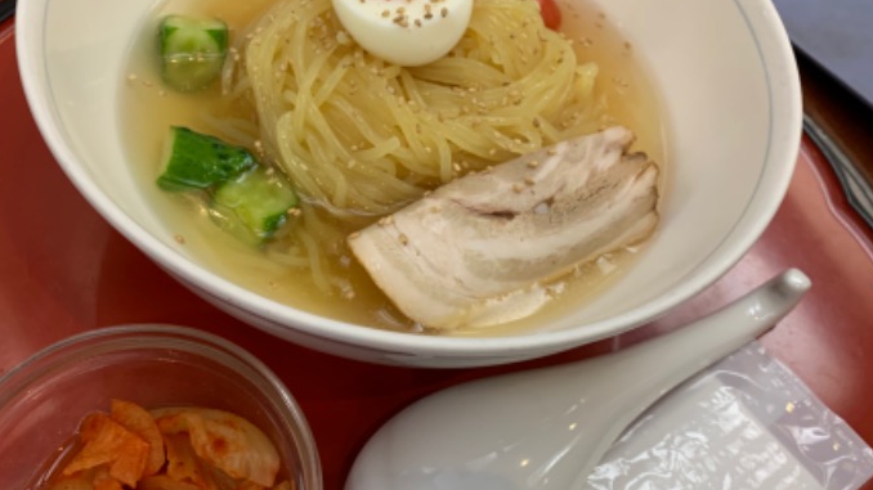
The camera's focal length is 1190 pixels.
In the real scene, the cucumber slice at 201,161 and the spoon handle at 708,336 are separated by 157 mm, point to point.
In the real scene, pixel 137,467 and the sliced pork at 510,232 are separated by 124 mm, point to point.
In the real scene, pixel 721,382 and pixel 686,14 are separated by 121 mm, point to point.
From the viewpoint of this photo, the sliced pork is 347 mm away.
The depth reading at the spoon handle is 339 mm.
